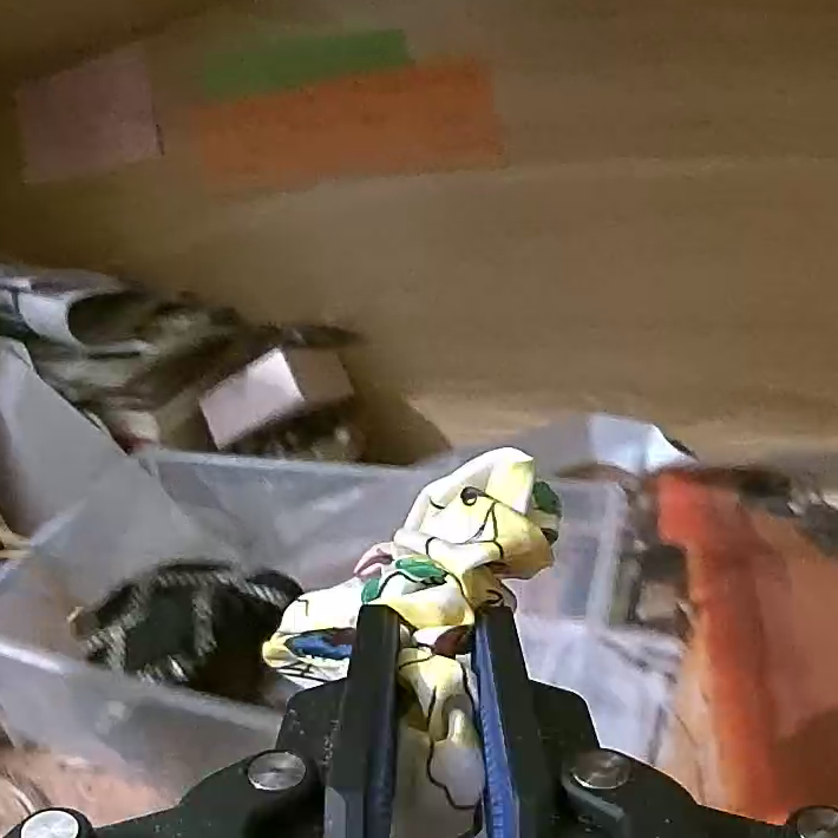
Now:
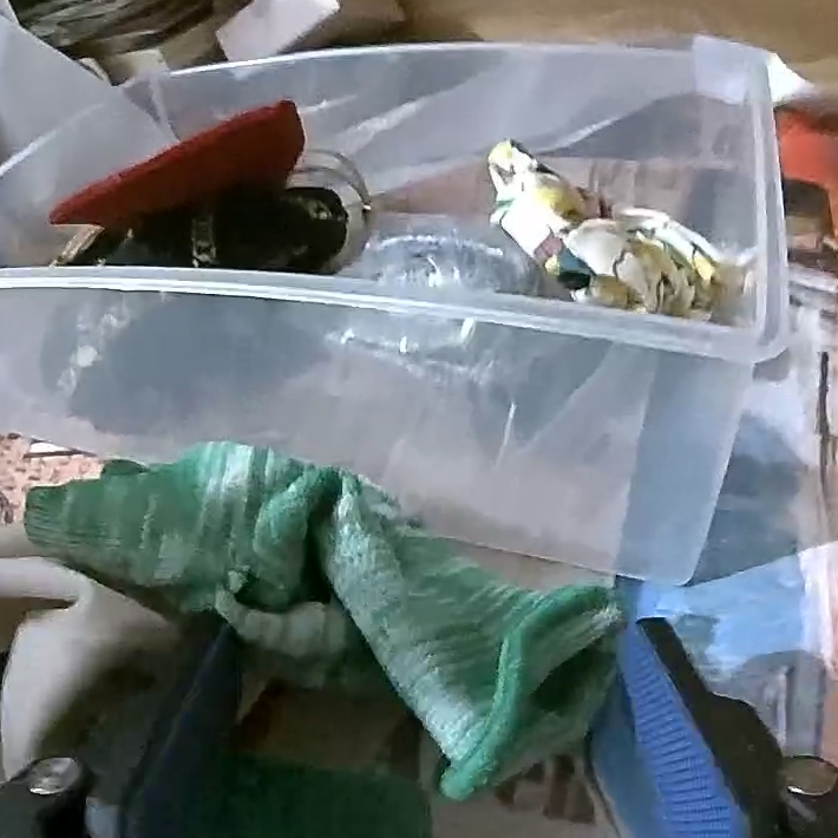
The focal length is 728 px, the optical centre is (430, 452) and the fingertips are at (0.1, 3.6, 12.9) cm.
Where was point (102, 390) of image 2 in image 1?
[127, 735]
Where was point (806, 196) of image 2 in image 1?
[670, 563]
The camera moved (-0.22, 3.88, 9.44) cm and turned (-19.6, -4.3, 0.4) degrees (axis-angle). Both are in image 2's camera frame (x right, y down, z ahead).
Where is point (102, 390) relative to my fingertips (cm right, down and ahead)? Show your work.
In image 1: (127, 735)
Lens distortion: too large to triangulate
Depth: about 18.5 cm
Right of the camera: about -9.0 cm
Down from the camera: about -1.7 cm
From the fingertips = (right, down, depth) - fingertips = (-9.0, -1.7, 18.5) - (0.1, 3.6, 12.9) = (-9.1, -5.3, 5.6) cm
Between the fingers? no
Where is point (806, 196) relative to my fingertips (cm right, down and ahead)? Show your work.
In image 1: (670, 563)
Lens distortion: too large to triangulate
Depth: about 26.5 cm
Right of the camera: about 15.9 cm
Down from the camera: about -10.8 cm
From the fingertips = (right, down, depth) - fingertips = (15.9, -10.8, 26.5) - (0.1, 3.6, 12.9) = (15.8, -14.4, 13.6) cm
Between the fingers? no
